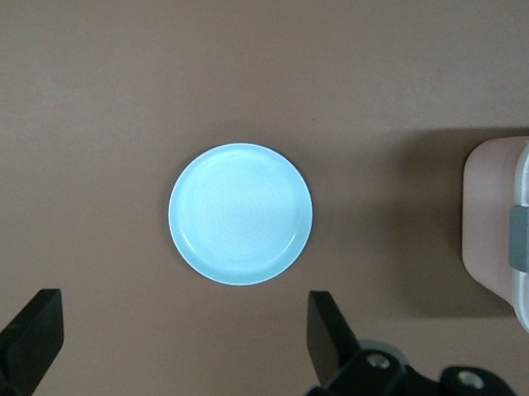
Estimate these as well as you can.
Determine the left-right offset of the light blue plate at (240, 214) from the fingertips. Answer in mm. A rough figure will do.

Right 48 mm.

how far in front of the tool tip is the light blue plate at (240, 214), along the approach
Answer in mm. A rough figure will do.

387 mm.

